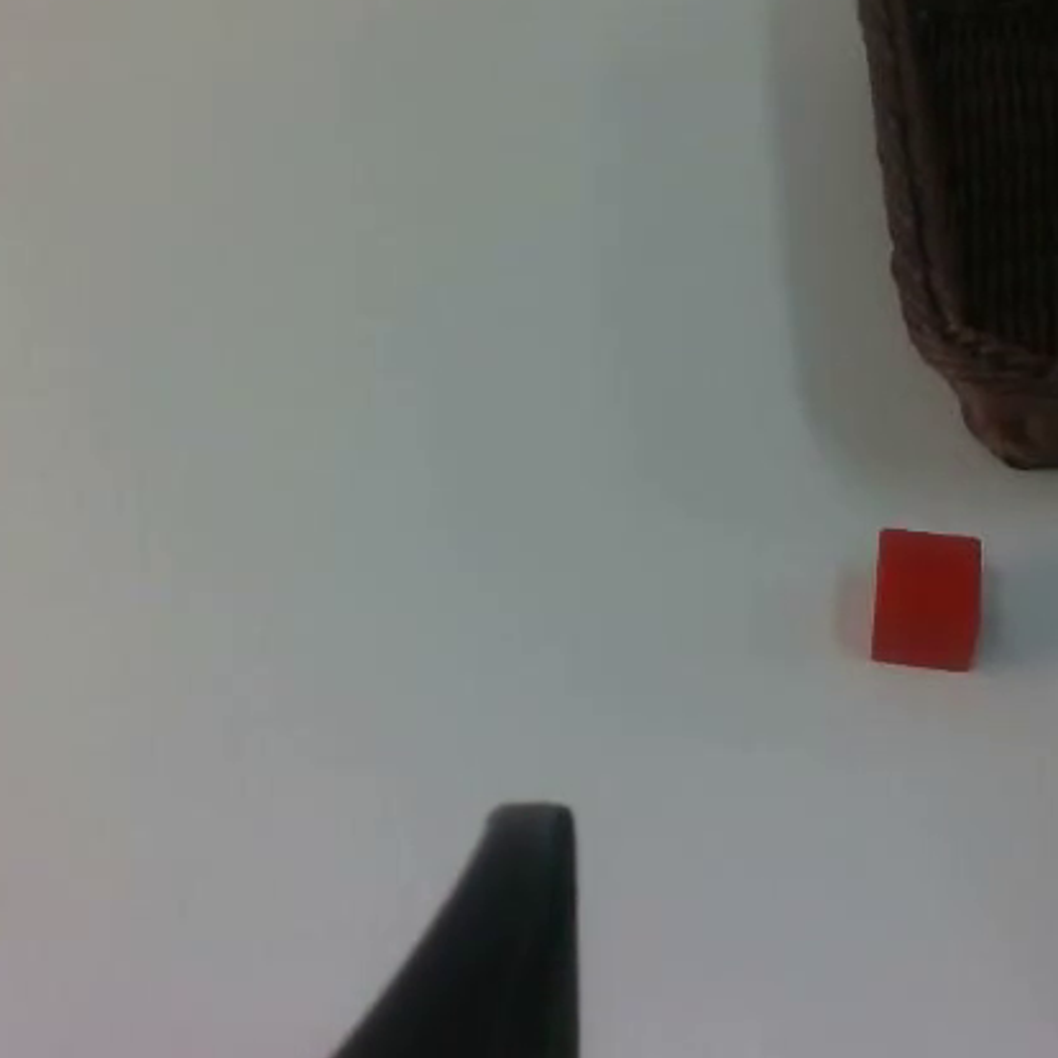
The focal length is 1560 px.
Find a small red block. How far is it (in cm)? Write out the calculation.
Pixel: (928, 576)
Opposite edges: (923, 668), (933, 536)
Size in pixels = sqrt((933 - 923)^2 + (668 - 536)^2) = 132 px
Physical size ≈ 3.9 cm
Distance from the camera = focal length * physical size / size in pixels = 1560 * 3.9 / 132 = 46.1 cm
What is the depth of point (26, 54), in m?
0.676
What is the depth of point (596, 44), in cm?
66.2
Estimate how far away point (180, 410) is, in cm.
54.2
